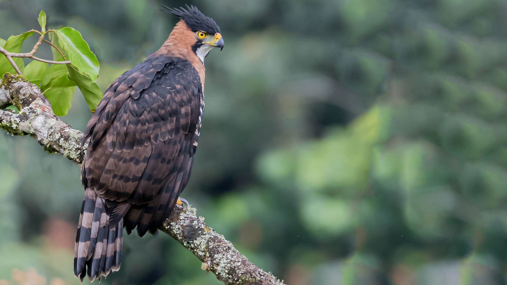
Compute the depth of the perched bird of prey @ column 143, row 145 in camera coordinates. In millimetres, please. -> roughly 1052 millimetres
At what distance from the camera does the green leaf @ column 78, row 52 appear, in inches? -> roughly 42.2 inches
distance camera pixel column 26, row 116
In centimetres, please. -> roughly 111.7 centimetres
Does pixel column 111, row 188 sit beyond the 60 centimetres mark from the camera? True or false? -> true
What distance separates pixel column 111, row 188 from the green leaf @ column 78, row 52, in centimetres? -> roughly 28.0 centimetres
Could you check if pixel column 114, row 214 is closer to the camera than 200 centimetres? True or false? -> true
